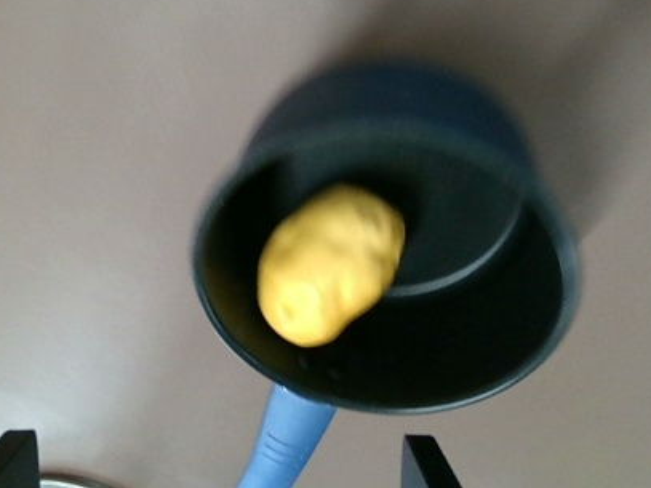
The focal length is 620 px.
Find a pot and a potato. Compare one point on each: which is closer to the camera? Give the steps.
Pot: at (472, 330), depth ≈ 33.6 cm
Potato: at (333, 266), depth ≈ 30.5 cm
Depths: 30.5 < 33.6
Closer to the camera: potato
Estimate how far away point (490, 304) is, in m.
0.339
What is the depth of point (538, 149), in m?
0.318
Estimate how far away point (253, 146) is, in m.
0.300
